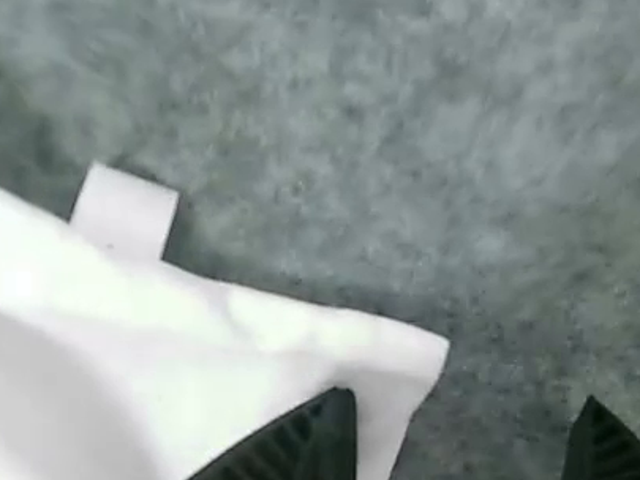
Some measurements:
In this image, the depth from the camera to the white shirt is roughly 11.3 cm.
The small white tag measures 1.5 cm across.
